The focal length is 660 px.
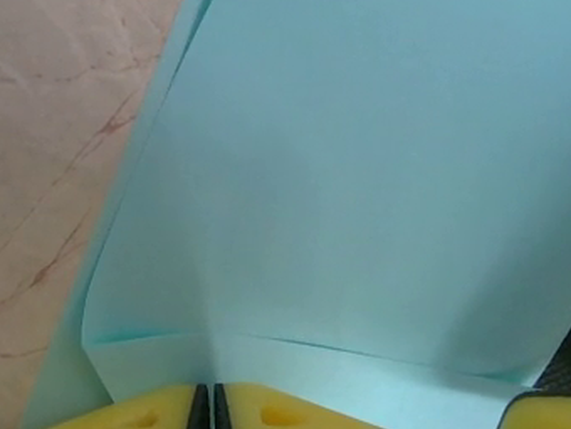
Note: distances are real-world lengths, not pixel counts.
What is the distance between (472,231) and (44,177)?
0.08m

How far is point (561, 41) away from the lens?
0.12m

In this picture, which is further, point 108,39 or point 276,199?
point 276,199

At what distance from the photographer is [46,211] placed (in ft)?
0.23

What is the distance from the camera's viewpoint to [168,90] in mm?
72

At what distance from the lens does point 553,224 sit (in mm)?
136

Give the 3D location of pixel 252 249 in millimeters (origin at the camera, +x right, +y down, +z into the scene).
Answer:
(-5, 5, 89)

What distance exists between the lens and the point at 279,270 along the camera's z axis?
3.68 inches

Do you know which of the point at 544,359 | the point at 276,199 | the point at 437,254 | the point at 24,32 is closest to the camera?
the point at 24,32

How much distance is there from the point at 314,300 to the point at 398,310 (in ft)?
0.06

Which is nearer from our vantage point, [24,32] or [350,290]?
[24,32]

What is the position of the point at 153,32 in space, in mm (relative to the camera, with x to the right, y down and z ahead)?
(-14, -19, 69)

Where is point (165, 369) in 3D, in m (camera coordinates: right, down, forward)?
(-0.016, 0.020, 0.088)

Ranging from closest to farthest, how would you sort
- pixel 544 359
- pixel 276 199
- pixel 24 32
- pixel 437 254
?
1. pixel 24 32
2. pixel 276 199
3. pixel 437 254
4. pixel 544 359

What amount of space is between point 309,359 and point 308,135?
0.04 metres

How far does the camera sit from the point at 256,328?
95 mm

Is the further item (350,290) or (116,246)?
(350,290)

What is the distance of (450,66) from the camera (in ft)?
0.33

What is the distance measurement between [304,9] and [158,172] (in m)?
0.03

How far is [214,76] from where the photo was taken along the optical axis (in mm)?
75

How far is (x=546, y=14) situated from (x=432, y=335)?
57 millimetres

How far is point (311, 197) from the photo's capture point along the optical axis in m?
0.09
